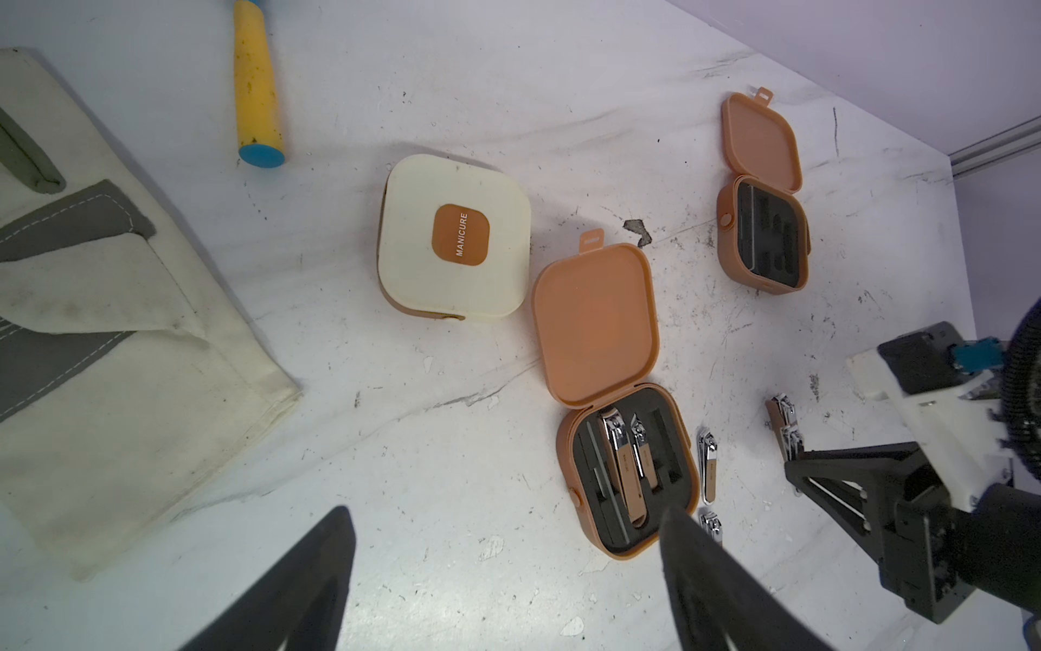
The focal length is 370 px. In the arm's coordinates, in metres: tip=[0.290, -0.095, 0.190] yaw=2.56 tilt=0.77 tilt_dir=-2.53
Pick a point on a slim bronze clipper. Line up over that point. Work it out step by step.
Slim bronze clipper: pixel (623, 473)
Going straight down, the gripper lands at: (430, 457)
Offset right in the picture ~ 0.147 m
Offset up in the picture ~ -0.014 m
Picture right, in the arm's axes = (cos(yaw), sin(yaw)) = (cos(2.56), sin(2.56)) = (-0.836, 0.549)
Picture up, in the arm's axes = (-sin(yaw), cos(yaw)) = (-0.549, -0.836)
Move = offset right * picture right + offset up * picture up = 0.147 * (-0.836, 0.549) + (-0.014) * (-0.549, -0.836) = (-0.115, 0.092) m
Target = tip + move = (0.290, -0.095) + (-0.115, 0.092) = (0.175, -0.003) m
Distance to move = sqrt((-0.115)**2 + 0.092**2) = 0.147 m
Lined up before the move (within 0.02 m)? 0.147 >= 0.02, so no
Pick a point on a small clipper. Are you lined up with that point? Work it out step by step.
Small clipper: pixel (706, 441)
Going straight down, the gripper lands at: (430, 457)
Offset right in the picture ~ 0.242 m
Offset up in the picture ~ 0.005 m
Picture right, in the arm's axes = (cos(yaw), sin(yaw)) = (cos(2.56), sin(2.56)) = (-0.836, 0.549)
Picture up, in the arm's axes = (-sin(yaw), cos(yaw)) = (-0.549, -0.836)
Move = offset right * picture right + offset up * picture up = 0.242 * (-0.836, 0.549) + 0.005 * (-0.549, -0.836) = (-0.205, 0.129) m
Target = tip + move = (0.290, -0.095) + (-0.205, 0.129) = (0.085, 0.034) m
Distance to move = sqrt((-0.205)**2 + 0.129**2) = 0.242 m
Lined up (within 0.02 m)? 0.242 >= 0.02, so no
